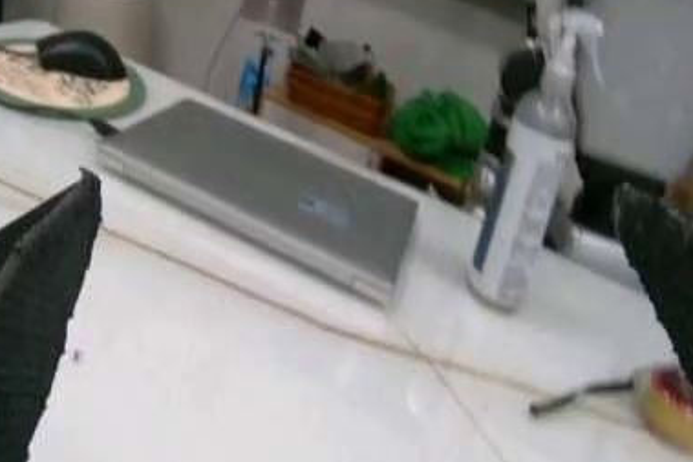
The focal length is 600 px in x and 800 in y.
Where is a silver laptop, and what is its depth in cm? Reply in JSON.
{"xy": [300, 205], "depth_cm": 59.3}
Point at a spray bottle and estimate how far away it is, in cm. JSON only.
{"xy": [540, 147], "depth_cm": 52.7}
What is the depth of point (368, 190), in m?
0.668
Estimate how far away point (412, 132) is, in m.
2.004
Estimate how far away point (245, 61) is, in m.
2.550
